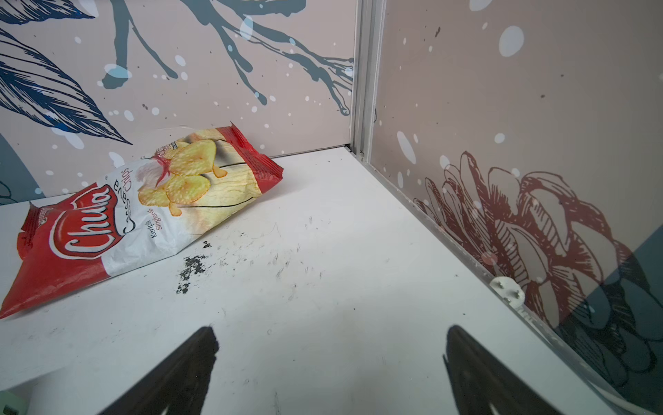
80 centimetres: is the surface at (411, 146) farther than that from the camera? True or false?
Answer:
false
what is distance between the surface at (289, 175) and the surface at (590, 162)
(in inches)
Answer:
14.0 inches
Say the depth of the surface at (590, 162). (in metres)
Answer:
0.187 metres
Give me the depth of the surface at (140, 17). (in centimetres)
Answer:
32.8 centimetres
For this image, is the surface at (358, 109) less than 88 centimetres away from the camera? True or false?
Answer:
true
